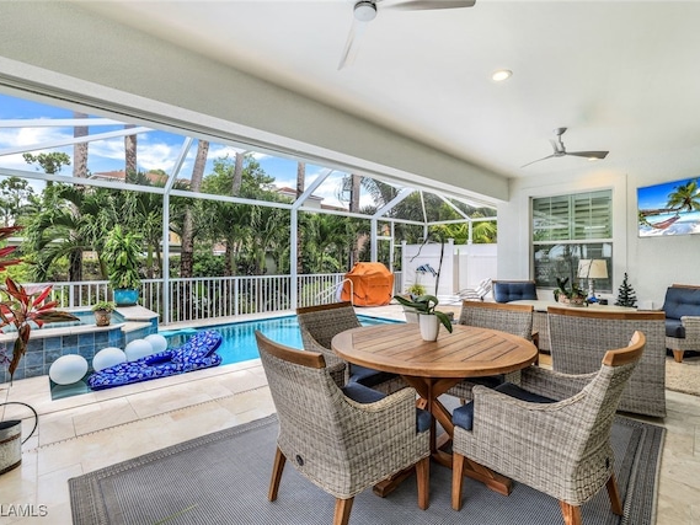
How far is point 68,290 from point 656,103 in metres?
8.12

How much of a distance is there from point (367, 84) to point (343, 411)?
2715 millimetres

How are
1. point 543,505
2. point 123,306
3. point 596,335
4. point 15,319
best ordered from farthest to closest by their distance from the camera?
point 123,306
point 596,335
point 15,319
point 543,505

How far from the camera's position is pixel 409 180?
5.01m

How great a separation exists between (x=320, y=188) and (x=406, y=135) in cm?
424

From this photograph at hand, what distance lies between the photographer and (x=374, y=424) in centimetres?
150

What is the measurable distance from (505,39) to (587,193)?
455cm

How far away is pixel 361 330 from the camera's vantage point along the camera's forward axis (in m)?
2.55

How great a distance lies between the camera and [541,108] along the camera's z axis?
141 inches

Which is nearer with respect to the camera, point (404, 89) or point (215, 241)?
point (404, 89)

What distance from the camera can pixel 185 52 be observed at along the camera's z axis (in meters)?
2.63

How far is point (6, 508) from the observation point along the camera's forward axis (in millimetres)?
1768

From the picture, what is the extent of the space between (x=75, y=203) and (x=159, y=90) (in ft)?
16.3

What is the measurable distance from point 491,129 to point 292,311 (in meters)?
5.39

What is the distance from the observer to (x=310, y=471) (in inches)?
60.5

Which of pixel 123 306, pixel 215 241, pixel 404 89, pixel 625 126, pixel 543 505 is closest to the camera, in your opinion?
pixel 543 505

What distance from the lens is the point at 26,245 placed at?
586cm

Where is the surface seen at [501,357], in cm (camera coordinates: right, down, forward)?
(77, 48, 182)

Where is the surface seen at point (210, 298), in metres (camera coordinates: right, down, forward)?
(-2.76, 0.71, 7.20)

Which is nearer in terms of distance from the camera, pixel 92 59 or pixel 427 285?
pixel 92 59

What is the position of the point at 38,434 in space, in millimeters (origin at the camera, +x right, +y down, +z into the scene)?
(-2114, 1171, 2485)

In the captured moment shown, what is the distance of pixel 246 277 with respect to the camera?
757 centimetres

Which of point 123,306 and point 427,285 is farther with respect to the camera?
point 427,285
